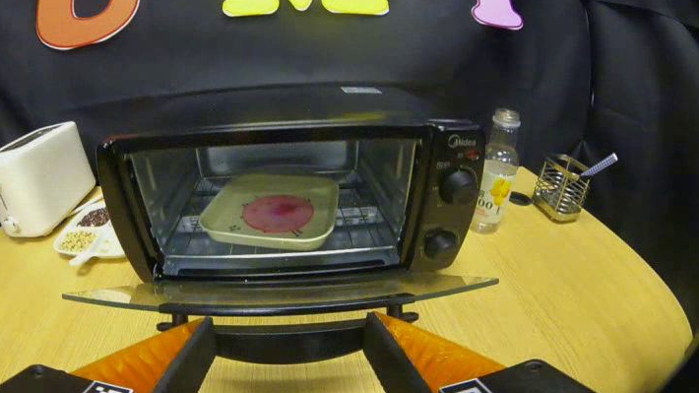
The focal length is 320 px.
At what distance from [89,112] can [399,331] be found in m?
0.673

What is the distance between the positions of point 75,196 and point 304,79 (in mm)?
493

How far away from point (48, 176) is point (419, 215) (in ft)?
1.699

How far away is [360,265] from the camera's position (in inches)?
11.70

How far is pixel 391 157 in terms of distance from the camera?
0.306m

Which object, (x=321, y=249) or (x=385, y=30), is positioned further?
(x=385, y=30)

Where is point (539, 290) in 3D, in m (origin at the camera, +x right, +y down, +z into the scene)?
(0.229, 0.123, 0.308)

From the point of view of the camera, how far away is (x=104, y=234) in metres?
0.325

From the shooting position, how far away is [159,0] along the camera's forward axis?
1.328ft

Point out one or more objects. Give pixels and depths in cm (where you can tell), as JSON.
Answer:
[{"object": "pale tray", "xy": [226, 223], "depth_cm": 30.2}, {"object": "white toaster", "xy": [33, 176], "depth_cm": 27.7}, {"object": "black electric oven", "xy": [454, 166], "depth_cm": 24.8}, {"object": "wire holder", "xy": [560, 188]}, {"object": "clear bottle", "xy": [496, 171]}]

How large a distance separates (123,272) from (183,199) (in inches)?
5.10

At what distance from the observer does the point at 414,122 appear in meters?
0.233

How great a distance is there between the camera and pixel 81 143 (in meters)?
0.417

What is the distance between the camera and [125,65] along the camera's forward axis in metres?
0.437

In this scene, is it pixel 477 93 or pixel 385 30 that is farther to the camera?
pixel 477 93

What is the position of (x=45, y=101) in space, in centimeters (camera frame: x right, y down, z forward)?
(-62.0, -22.7, 39.4)

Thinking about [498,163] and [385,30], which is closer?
[498,163]

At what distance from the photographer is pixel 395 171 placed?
0.297 metres
